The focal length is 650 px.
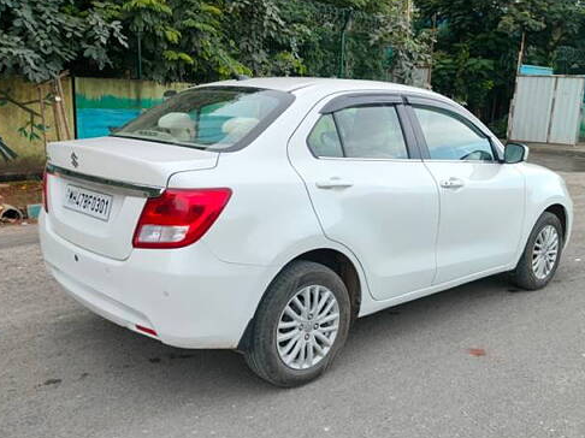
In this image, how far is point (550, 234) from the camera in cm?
548

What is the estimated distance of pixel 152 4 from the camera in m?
8.96

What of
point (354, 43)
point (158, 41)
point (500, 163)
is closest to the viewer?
point (500, 163)

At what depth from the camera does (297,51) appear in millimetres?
11877

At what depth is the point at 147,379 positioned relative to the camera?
12.1 ft

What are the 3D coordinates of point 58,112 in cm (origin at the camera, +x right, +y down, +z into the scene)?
(-339, -154, 954)

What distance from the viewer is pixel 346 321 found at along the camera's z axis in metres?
3.80

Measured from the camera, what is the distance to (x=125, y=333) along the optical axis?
4.32m

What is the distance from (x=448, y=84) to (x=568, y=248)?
14.0 meters

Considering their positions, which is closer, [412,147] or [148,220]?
[148,220]

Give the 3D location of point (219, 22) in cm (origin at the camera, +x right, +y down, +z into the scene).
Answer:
(-116, -315, 1053)

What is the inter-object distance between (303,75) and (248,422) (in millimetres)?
9595

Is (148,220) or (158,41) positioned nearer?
(148,220)

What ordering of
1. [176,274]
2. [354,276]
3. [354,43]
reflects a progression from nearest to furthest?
[176,274] → [354,276] → [354,43]

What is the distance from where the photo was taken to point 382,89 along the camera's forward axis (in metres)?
4.27

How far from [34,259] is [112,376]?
280 cm

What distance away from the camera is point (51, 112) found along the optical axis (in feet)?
32.2

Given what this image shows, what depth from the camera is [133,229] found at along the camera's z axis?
10.6 ft

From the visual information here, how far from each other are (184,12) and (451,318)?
6.85 meters

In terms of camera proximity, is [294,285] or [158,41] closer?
[294,285]

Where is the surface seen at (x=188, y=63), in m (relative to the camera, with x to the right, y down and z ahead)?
(-1.63, -2.45, 10.32)

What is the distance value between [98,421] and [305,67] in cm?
939

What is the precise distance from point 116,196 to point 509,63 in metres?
18.6
